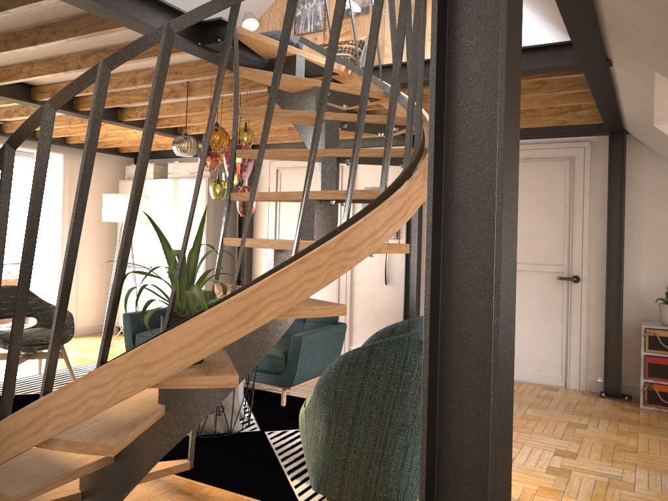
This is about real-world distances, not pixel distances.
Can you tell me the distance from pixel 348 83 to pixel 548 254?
9.28ft

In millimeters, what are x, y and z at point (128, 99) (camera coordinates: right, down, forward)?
(-1661, -1024, 4679)

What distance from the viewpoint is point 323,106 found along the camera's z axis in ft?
6.97

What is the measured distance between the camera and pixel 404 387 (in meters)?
2.69

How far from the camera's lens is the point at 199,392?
7.76 ft

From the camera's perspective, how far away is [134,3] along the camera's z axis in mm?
2770

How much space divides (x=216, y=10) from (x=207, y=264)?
16.9 feet

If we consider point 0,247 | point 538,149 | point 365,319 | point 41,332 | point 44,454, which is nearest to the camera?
point 0,247

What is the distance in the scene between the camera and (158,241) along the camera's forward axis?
719 cm

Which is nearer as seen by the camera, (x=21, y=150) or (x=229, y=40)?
(x=229, y=40)

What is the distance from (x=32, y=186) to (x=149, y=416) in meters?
0.95

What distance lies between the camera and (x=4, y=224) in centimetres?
216

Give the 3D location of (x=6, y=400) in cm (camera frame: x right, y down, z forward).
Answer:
(-119, 63, 210)

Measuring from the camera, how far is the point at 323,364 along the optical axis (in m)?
4.84

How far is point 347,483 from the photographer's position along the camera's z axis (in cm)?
283

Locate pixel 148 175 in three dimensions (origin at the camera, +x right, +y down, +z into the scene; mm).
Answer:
(-2361, -646, 7353)

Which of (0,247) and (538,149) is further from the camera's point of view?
(538,149)

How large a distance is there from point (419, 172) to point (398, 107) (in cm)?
115

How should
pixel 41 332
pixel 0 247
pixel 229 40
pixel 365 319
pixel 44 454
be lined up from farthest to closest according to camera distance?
pixel 365 319 → pixel 41 332 → pixel 44 454 → pixel 0 247 → pixel 229 40

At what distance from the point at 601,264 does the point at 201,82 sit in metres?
3.86

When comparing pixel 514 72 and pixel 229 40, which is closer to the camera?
pixel 514 72

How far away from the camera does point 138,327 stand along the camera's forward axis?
5402 millimetres

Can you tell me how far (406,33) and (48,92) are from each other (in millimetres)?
2963
